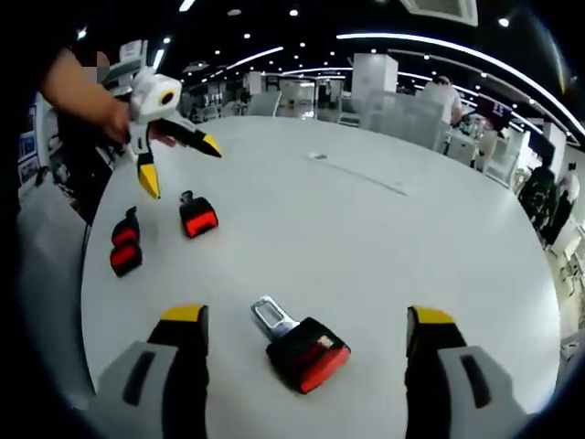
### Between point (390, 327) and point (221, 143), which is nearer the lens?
point (390, 327)

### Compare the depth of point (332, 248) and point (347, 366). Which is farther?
point (332, 248)

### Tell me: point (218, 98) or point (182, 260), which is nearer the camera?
point (182, 260)

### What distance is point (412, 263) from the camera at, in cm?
20.8cm

